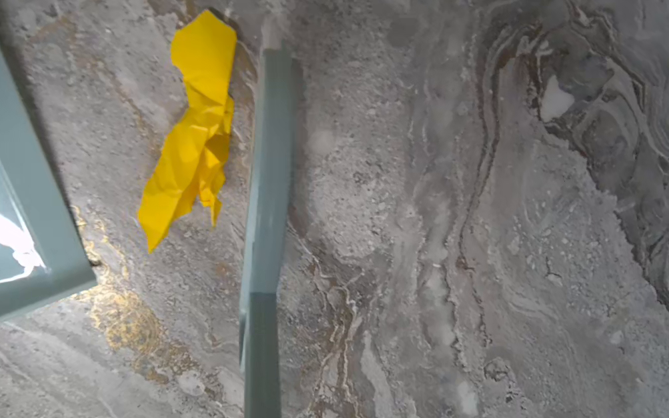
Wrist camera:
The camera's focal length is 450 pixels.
Q: what is distance between pixel 655,250 and pixel 38,363
Report lengths in meters.
A: 0.368 metres
Q: Can you tell how far pixel 38,363 is from the camera, in meters?
A: 0.192 metres
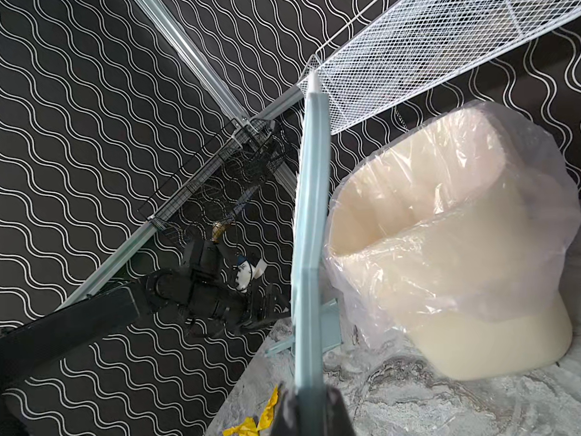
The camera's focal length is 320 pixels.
Q: what is distance between pixel 46,395 and pixel 99,308
Report lengths in meters.
A: 0.336 metres
Q: Can you tell how far pixel 127,236 is from the camera, in meters?
A: 0.756 metres
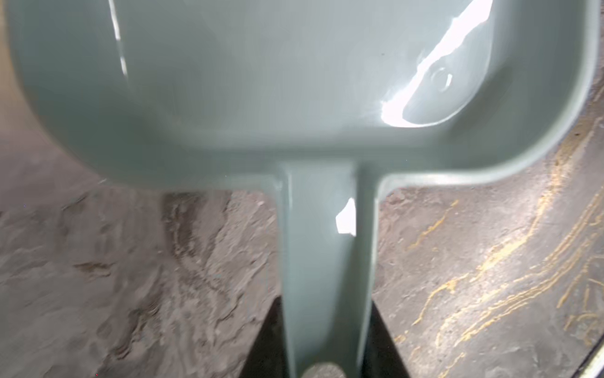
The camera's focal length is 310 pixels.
Q: what is distance between pixel 583,136 and pixel 435,374
Report lengths in meters.
A: 0.243 metres
Q: Can you tell how far pixel 566,199 is from the camera, in meters?
A: 0.264 metres
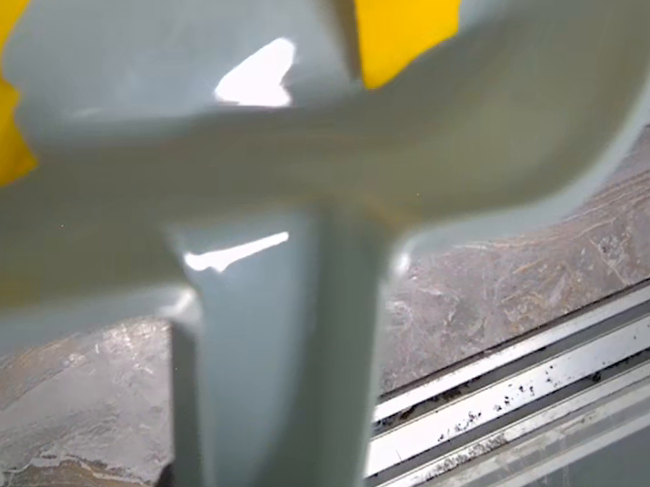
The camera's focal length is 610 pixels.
Q: what is distance between pixel 149,28 and pixel 177,10
Report lengths in meters.
A: 0.005 metres
Q: Can you tell how far pixel 177,10 is from the camera, in meters?
A: 0.084 metres
